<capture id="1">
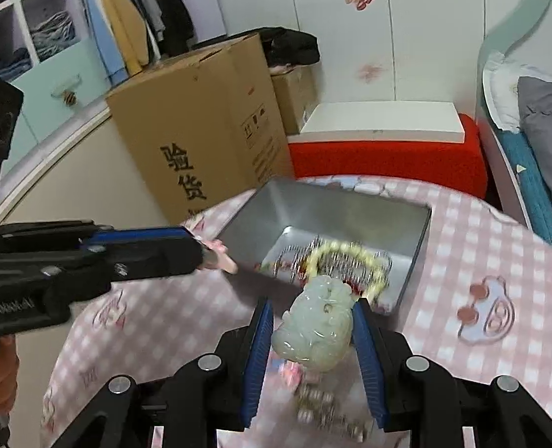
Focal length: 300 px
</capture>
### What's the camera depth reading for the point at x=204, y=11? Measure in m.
approx. 1.106 meters

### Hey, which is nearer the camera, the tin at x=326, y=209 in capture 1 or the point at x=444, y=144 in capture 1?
the tin at x=326, y=209 in capture 1

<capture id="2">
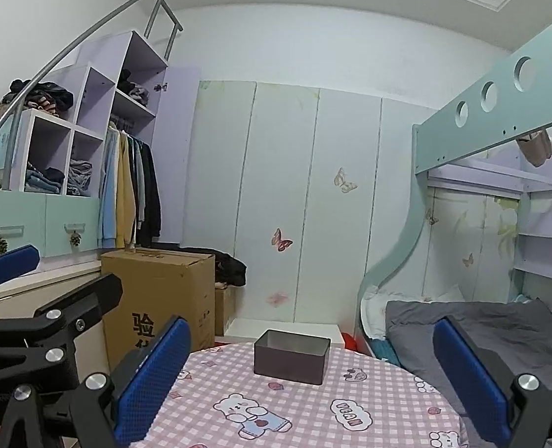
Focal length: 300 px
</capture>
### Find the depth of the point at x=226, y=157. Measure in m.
approx. 1.804 meters

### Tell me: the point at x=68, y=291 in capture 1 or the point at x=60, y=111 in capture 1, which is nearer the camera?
the point at x=68, y=291 in capture 1

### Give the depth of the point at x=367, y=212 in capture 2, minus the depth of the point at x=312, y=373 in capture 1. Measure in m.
1.546 meters

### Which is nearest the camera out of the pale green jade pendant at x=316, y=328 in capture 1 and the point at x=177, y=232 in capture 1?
the pale green jade pendant at x=316, y=328 in capture 1

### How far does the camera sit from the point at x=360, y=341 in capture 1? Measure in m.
approx. 0.101 meters

